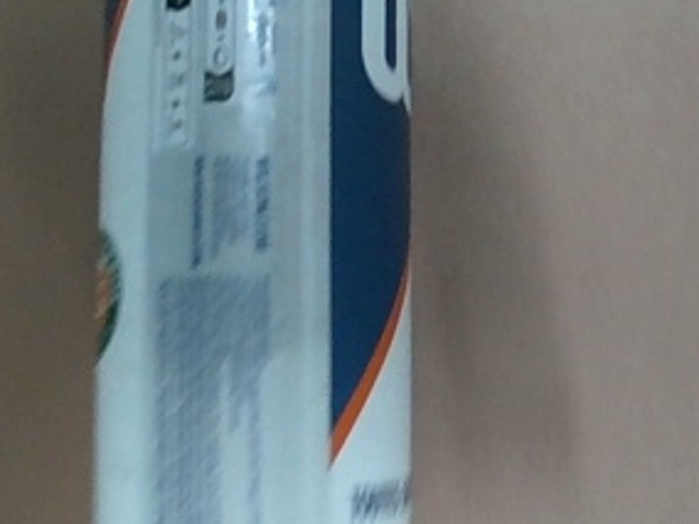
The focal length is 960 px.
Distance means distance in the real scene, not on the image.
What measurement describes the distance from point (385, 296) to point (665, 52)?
0.143 metres

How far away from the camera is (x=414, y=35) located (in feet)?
0.914

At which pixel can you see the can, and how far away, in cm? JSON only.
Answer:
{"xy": [252, 345], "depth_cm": 16.6}

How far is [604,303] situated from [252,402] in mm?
133

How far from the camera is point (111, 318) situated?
0.177m

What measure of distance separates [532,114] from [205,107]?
13.0cm

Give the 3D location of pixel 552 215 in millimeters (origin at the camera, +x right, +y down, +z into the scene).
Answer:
(58, -13, 270)

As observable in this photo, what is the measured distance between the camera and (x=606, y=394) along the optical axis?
26.1cm

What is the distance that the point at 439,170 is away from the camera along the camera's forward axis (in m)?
0.273

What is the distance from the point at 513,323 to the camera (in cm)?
26.7

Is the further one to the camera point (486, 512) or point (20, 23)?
point (20, 23)

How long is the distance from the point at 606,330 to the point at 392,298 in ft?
0.350

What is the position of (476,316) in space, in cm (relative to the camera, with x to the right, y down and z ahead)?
(3.6, 1.6, 26.8)

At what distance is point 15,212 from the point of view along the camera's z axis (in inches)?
11.38

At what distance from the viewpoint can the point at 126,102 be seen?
17.9cm

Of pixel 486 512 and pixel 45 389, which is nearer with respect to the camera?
pixel 486 512

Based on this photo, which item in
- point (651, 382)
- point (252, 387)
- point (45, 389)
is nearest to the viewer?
point (252, 387)

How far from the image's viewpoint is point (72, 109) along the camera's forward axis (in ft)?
0.950
